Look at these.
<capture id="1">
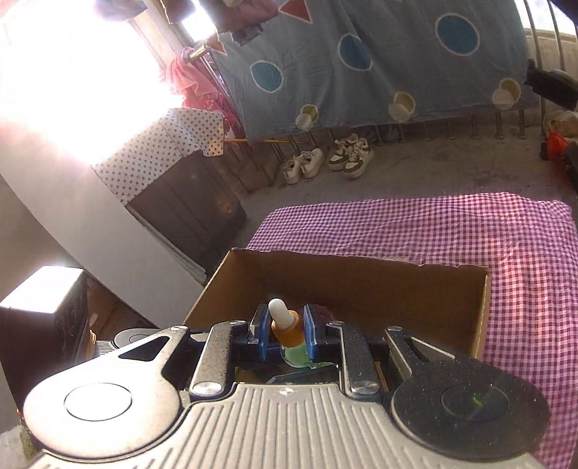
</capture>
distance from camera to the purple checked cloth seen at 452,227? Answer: 32.0cm from the camera.
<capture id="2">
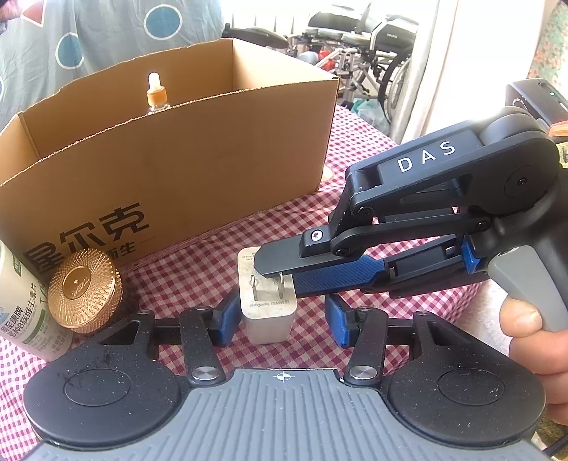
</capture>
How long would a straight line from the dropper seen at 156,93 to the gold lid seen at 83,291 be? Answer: Best guess: 19.4cm.
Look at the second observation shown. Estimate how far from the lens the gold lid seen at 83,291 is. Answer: The camera is 11.7cm from the gold lid seen at 83,291.
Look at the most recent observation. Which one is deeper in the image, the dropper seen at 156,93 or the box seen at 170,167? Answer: The dropper is further away.
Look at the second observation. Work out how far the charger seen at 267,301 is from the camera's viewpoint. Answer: Somewhere near 11.5cm.
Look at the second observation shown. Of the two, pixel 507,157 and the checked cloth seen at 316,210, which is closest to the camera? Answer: Pixel 507,157 sits closer.
